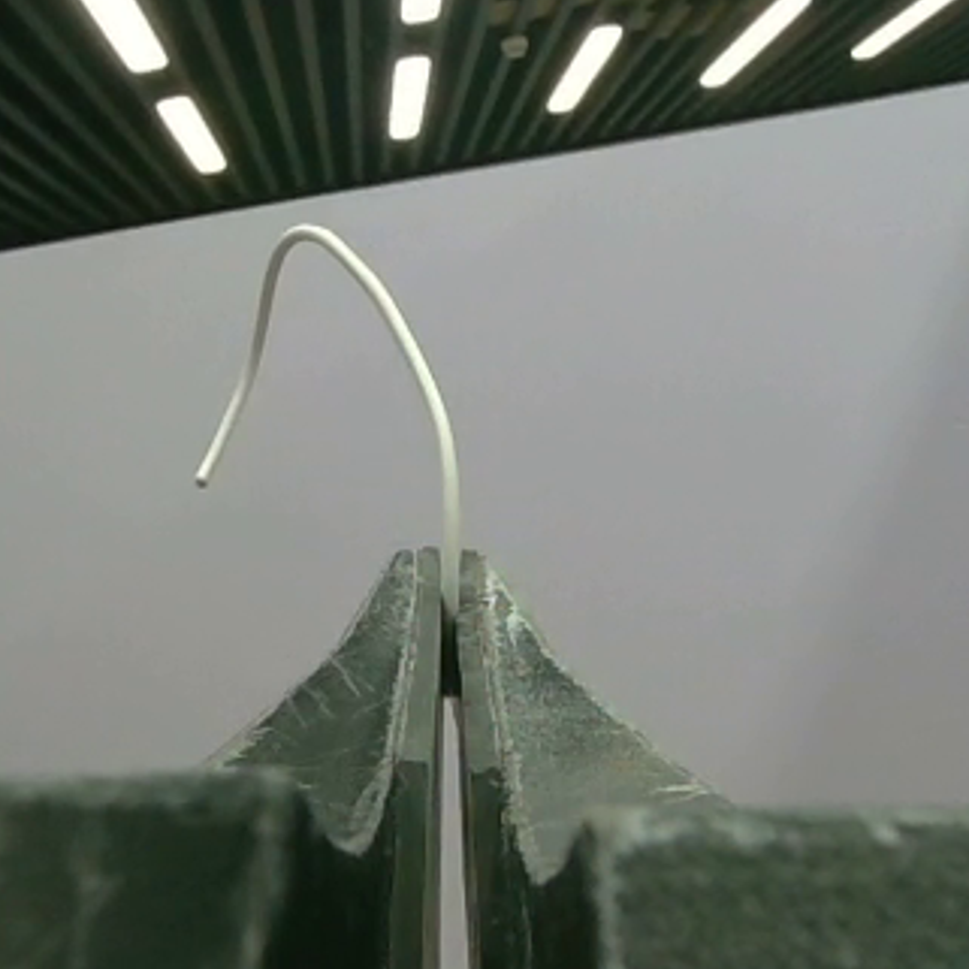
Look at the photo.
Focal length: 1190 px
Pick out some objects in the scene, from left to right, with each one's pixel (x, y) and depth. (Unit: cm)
- ceiling light: [182, 116]; 424.3 cm
- ceiling light: [412, 76]; 424.7 cm
- ceiling light: [602, 40]; 421.0 cm

